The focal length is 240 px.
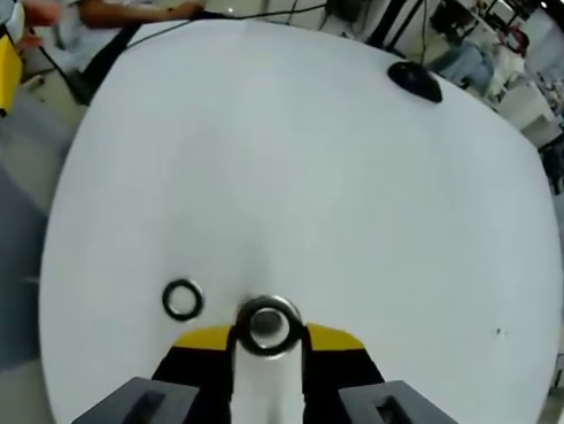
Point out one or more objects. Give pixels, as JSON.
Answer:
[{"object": "washer", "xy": [268, 324]}]

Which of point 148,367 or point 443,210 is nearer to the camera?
point 148,367

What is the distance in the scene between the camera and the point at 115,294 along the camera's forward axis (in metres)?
0.161

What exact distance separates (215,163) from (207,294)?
0.116 meters

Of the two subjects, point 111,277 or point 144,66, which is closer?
point 111,277

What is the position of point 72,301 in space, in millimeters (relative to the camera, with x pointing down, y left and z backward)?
(80, 187, -148)

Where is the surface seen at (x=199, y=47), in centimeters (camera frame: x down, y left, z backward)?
(-22.8, 10.8, -26.6)

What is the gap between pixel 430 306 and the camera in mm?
212

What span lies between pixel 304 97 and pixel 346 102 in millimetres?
54

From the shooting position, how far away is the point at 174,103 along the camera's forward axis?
22.9 cm

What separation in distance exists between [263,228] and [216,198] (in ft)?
0.158

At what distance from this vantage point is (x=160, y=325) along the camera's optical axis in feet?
0.533

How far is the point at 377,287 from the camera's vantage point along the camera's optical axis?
0.208m

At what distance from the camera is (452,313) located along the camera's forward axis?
0.707 ft

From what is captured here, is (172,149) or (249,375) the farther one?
(172,149)

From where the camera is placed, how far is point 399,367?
186mm

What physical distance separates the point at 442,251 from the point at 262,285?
0.209m

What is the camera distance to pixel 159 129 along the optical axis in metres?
0.216
